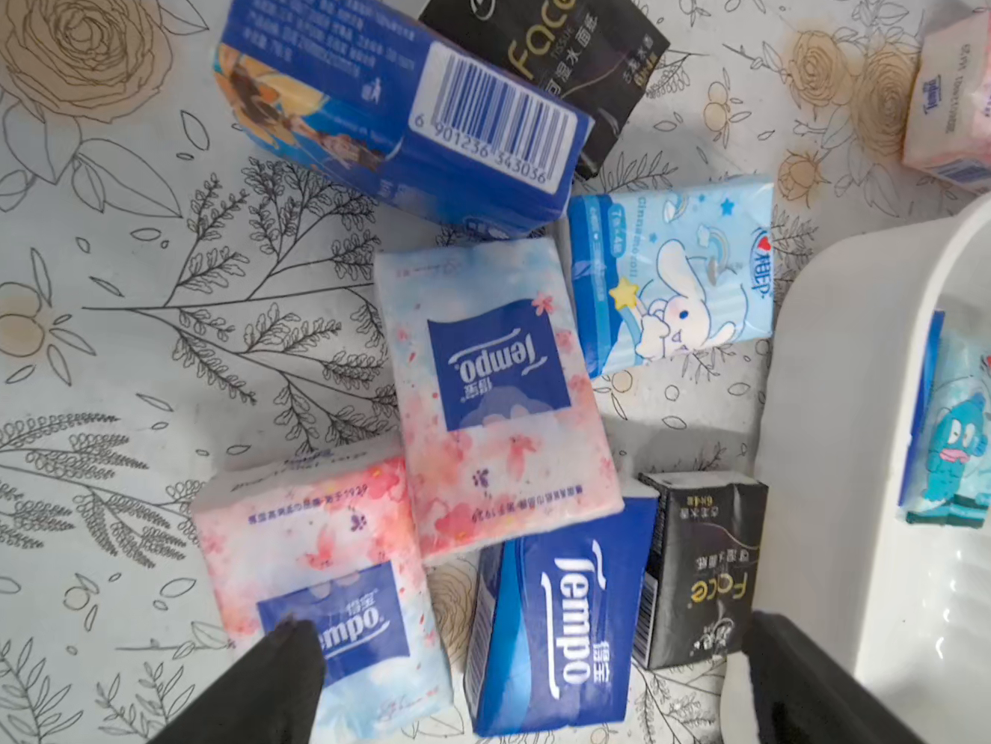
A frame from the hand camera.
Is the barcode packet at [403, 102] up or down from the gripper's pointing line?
up

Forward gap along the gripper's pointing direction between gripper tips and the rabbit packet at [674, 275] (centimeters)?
8.5 cm

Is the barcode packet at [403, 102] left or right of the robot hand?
left

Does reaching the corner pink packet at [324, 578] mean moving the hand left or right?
left

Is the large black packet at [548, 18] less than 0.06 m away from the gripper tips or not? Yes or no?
no

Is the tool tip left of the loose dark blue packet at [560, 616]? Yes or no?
yes

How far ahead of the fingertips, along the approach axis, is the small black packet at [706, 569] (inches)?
2.5 in

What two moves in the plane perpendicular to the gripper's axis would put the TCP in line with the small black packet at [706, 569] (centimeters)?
right: 6.4 cm, down: 5.5 cm

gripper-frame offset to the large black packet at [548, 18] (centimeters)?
right: 0.7 cm, up: 10.2 cm, forward: 9.9 cm

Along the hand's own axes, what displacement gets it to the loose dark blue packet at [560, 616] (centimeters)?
right: 1.2 cm, down: 4.8 cm, forward: 4.1 cm

